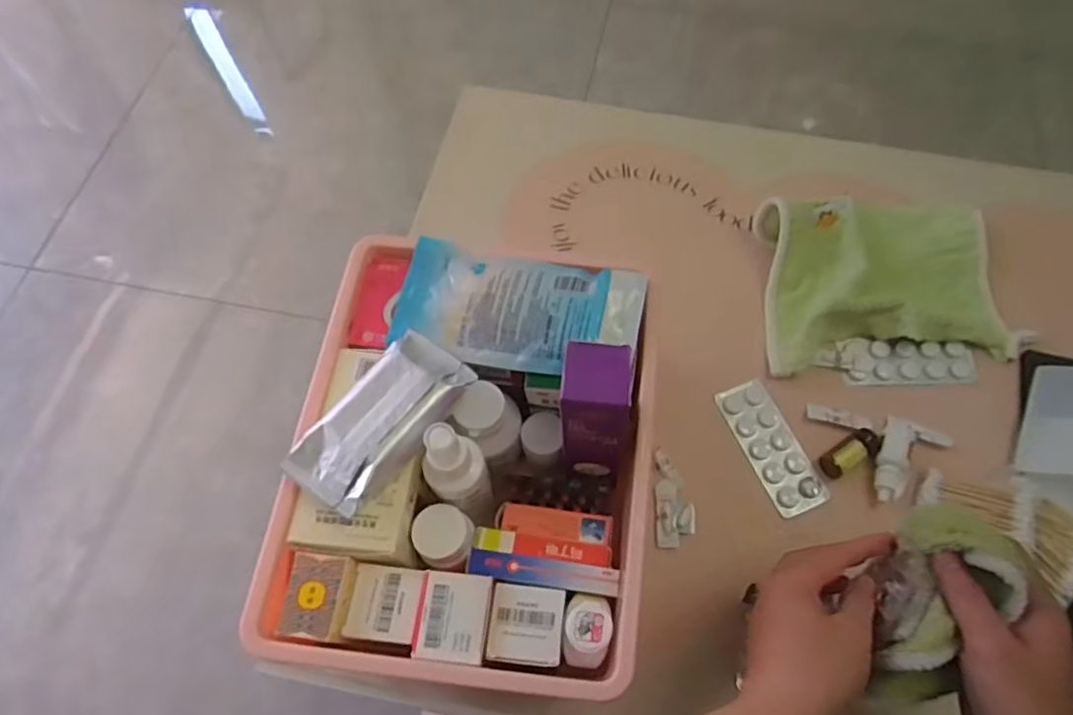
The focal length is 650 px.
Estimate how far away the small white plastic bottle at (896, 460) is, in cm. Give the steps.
Edge pixels: (900, 418), (886, 503)
True size ~ 7.0 cm
Apparent size = sqrt((900 - 886)**2 + (503 - 418)**2) = 86 px
Depth = focal length * true size / apparent size = 650 * 7.0 / 86 = 52.9 cm
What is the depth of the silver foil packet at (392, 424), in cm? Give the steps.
Edge pixels: (449, 353), (310, 496)
True size ~ 13.2 cm
Apparent size = sqrt((449 - 310)**2 + (496 - 353)**2) = 199 px
Depth = focal length * true size / apparent size = 650 * 13.2 / 199 = 43.1 cm
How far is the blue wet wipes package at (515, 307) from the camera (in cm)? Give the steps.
Edge pixels: (399, 293), (640, 333)
True size ~ 17.7 cm
Apparent size = sqrt((640 - 399)**2 + (333 - 293)**2) = 244 px
Depth = focal length * true size / apparent size = 650 * 17.7 / 244 = 47.2 cm
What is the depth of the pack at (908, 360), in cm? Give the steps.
Edge pixels: (824, 362), (975, 362)
True size ~ 13.4 cm
Apparent size = 975 - 824 = 151 px
Depth = focal length * true size / apparent size = 650 * 13.4 / 151 = 57.7 cm
